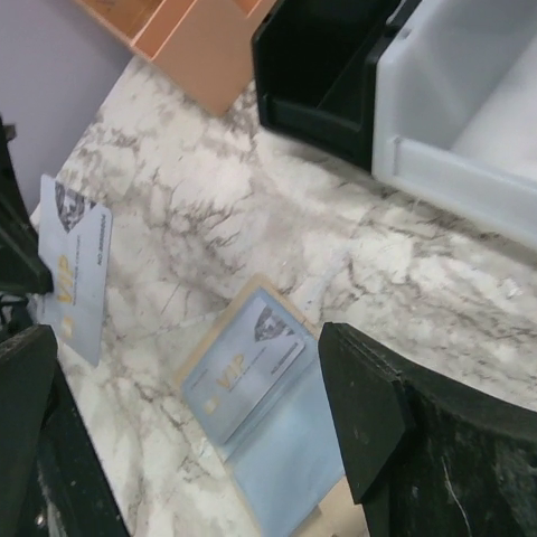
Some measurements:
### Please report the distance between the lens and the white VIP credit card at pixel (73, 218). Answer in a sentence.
Looking through the camera, the white VIP credit card at pixel (73, 218) is about 22.6 cm away.

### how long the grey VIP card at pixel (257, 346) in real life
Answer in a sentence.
The longest measurement of the grey VIP card at pixel (257, 346) is around 9.2 cm.

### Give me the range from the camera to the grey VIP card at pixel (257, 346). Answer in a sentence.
The grey VIP card at pixel (257, 346) lies at roughly 31.3 cm from the camera.

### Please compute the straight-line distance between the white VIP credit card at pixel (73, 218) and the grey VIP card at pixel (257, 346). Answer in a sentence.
Measured in 3D, the distance from the white VIP credit card at pixel (73, 218) to the grey VIP card at pixel (257, 346) is 14.8 cm.

